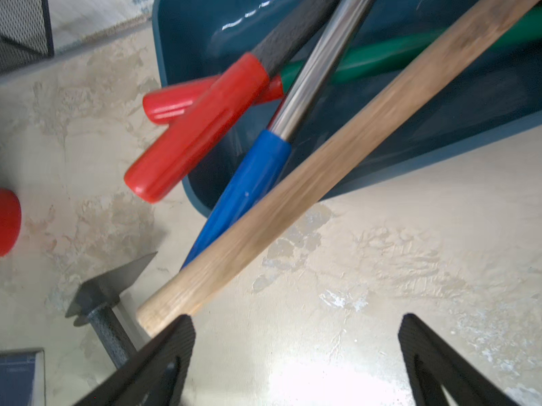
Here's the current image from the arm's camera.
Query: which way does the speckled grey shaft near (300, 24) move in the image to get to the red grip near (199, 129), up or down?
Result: down
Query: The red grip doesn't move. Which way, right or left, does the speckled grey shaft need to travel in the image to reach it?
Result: left
